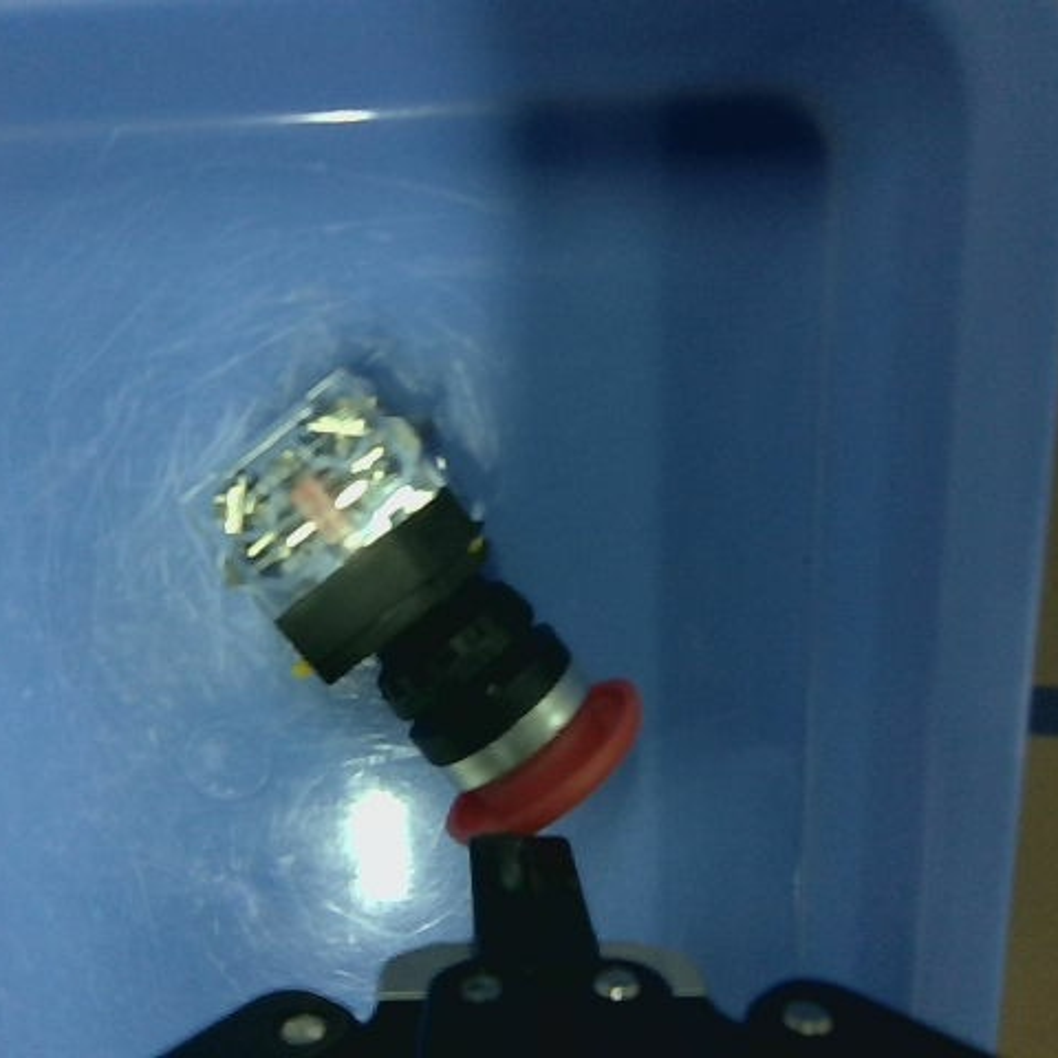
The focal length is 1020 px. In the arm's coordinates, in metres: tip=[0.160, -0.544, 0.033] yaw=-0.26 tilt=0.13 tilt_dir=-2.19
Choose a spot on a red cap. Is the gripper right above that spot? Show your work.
Red cap: at (563, 761)
Going straight down, the gripper lands at: (510, 783)
Gap right in the picture: about 0.009 m
Gap up in the picture: about 0.018 m
Picture right, in the arm's axes = (cos(yaw), sin(yaw)) = (cos(-0.26), sin(-0.26)) = (0.966, -0.257)
Picture up, in the arm's axes = (-sin(yaw), cos(yaw)) = (0.257, 0.966)
Move = gap right * picture right + gap up * picture up = 0.009 * (0.966, -0.257) + 0.018 * (0.257, 0.966) = (0.013, 0.015) m
Target = tip + move = (0.160, -0.544) + (0.013, 0.015) = (0.173, -0.529) m
Length of the move = sqrt(0.013^2 + 0.015^2) = 0.01985 m
Lined up (within 0.02 m)? 0.01985 < 0.02, so yes
